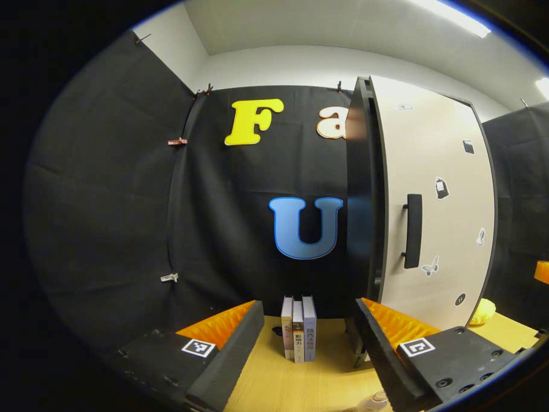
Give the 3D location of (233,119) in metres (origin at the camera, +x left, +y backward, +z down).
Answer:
(0.228, -0.903, -0.508)

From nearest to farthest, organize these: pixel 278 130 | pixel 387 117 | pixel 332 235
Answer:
1. pixel 387 117
2. pixel 332 235
3. pixel 278 130

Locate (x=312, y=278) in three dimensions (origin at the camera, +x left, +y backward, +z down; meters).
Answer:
(-0.158, -0.783, 0.362)

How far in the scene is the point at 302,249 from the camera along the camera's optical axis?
2.606 ft

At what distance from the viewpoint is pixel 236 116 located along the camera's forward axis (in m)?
0.903

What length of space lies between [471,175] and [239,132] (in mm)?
953

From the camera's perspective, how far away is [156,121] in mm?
678

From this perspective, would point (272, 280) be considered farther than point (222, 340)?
Yes

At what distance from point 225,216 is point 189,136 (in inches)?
20.39

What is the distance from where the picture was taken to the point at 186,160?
87.4 cm

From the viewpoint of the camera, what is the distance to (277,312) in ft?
2.607

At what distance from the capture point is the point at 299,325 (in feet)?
1.372

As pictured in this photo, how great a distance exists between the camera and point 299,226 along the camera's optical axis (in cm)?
80.8

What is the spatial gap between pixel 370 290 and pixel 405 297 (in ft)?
0.304

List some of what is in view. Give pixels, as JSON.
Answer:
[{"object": "bottle", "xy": [365, 408]}]

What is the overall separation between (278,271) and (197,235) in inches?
16.37

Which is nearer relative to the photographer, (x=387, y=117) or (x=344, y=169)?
(x=387, y=117)

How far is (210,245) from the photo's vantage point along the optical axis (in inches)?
33.29
